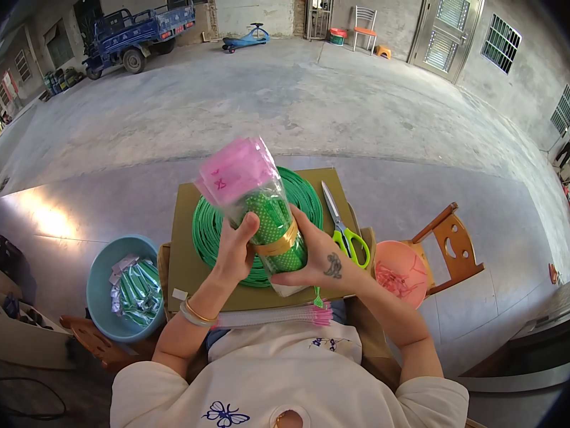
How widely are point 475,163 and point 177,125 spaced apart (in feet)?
9.075

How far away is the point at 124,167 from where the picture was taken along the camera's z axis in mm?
1255

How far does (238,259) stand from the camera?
10.13 inches

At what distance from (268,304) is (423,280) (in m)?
0.522

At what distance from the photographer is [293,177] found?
1.687 feet

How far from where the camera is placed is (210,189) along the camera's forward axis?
218mm

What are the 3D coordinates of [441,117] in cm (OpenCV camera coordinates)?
(180.4, -109.9, 184.4)

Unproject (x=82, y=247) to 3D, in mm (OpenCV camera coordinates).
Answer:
(-1281, 212, 924)

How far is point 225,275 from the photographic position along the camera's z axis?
261mm

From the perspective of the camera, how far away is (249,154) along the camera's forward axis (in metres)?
0.223

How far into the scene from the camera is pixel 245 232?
0.235m

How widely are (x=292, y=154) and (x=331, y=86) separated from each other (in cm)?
113.3

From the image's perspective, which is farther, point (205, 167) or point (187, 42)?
point (187, 42)

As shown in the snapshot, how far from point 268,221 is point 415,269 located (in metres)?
0.625

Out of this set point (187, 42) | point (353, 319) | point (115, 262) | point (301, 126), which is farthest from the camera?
point (187, 42)

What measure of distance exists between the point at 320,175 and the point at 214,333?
47.7cm

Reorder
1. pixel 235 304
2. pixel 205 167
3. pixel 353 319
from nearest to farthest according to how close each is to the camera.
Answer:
pixel 205 167
pixel 235 304
pixel 353 319

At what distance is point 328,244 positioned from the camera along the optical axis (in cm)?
27.9

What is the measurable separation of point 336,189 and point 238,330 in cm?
41.5

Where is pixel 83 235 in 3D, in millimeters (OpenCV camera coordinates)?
(-1298, 140, 953)

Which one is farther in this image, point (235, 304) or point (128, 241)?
point (128, 241)

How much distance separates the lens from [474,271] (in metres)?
0.453
